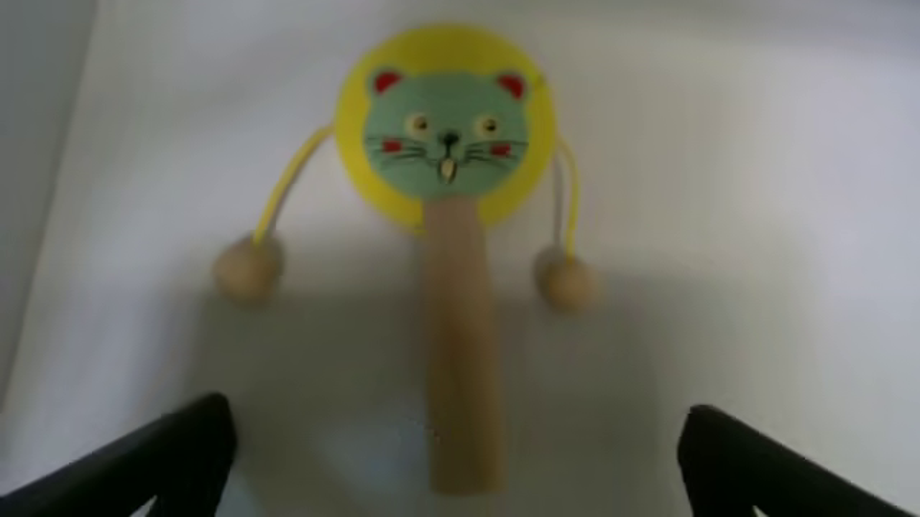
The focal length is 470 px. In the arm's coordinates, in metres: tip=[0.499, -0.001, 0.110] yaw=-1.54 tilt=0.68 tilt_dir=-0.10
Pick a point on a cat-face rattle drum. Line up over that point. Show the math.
Cat-face rattle drum: at (447, 160)
Where the gripper would land: (459, 407)
Gap right in the picture ≈ -0.004 m
Gap up in the picture ≈ 0.054 m
Picture right, in the arm's axes = (cos(yaw), sin(yaw)) = (cos(-1.54), sin(-1.54)) = (0.031, -1.000)
Picture up, in the arm's axes = (-sin(yaw), cos(yaw)) = (1.000, 0.031)
Move = gap right × picture right + gap up × picture up = -0.004 × (0.031, -1.000) + 0.054 × (1.000, 0.031) = (0.054, 0.006) m
Goal = tip + move = (0.499, -0.001) + (0.054, 0.006) = (0.553, 0.005) m
Length of the move = √(0.054² + 0.006²) = 0.054 m
Already lined up (within 0.02 m)? 0.054 ≥ 0.02, so no
